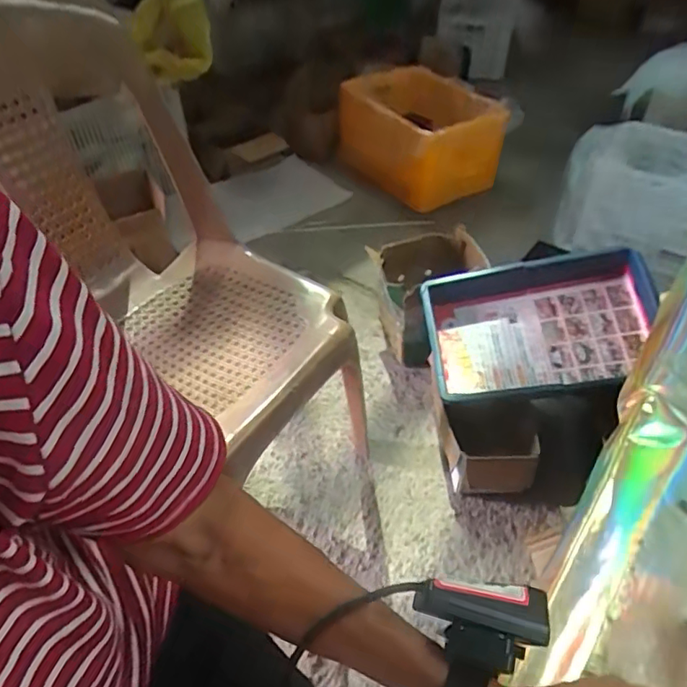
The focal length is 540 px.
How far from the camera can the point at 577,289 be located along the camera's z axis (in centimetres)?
105.6

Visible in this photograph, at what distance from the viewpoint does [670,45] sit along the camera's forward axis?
146.5cm

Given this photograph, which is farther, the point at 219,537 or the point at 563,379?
the point at 563,379

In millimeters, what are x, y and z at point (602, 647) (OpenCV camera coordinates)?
(186, 219, 366)

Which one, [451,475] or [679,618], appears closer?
[679,618]

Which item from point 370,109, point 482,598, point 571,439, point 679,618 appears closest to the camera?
point 482,598

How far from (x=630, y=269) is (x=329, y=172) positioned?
1075mm

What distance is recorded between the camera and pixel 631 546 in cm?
40.8

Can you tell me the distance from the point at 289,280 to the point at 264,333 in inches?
3.86

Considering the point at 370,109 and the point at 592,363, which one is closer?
the point at 592,363

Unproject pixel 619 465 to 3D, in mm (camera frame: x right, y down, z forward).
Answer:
(257, 114, 484)

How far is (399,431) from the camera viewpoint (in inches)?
44.13

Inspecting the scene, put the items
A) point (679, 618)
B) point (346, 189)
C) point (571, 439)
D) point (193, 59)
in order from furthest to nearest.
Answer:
point (346, 189), point (193, 59), point (571, 439), point (679, 618)

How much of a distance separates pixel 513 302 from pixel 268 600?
0.890 meters

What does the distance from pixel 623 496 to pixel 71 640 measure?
0.423 m

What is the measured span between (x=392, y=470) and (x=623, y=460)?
0.624 metres

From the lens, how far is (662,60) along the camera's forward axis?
1476mm

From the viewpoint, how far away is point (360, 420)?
96.9cm

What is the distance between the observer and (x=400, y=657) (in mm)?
278

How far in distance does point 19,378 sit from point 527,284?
1015 millimetres

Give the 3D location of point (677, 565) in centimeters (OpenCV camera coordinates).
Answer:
(26.5, 17.5, 40.4)

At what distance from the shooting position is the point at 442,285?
110.8 centimetres

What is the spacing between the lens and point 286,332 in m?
0.782
